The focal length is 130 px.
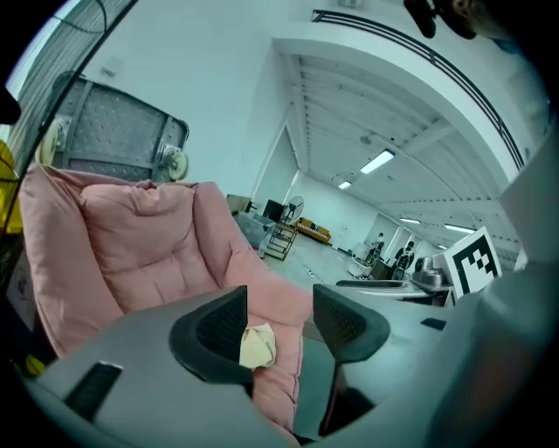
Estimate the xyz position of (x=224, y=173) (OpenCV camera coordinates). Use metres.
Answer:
(-0.594, -0.536, 1.310)

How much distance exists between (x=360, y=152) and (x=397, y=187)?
174.8 cm

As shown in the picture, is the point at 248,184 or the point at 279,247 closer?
the point at 248,184

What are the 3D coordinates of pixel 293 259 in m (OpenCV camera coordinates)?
(0.349, 0.917, 3.283)

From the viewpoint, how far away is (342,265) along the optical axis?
421.3 cm

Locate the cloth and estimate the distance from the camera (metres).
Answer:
[258, 346], 0.367 metres

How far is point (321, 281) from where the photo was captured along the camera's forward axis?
2.788 meters

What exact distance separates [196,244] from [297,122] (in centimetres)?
302.1

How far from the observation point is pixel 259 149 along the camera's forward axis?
1736mm

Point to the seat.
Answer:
[148, 253]

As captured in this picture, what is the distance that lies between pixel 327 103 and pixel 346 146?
4.386 feet

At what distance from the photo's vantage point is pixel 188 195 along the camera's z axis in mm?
426

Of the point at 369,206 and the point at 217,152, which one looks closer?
the point at 217,152

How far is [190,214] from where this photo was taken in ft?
1.473

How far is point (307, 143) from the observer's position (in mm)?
3420

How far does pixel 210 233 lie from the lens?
50.0 cm

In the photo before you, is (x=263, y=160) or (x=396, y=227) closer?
(x=263, y=160)

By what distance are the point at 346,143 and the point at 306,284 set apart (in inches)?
127.90

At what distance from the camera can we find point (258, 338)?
391 mm
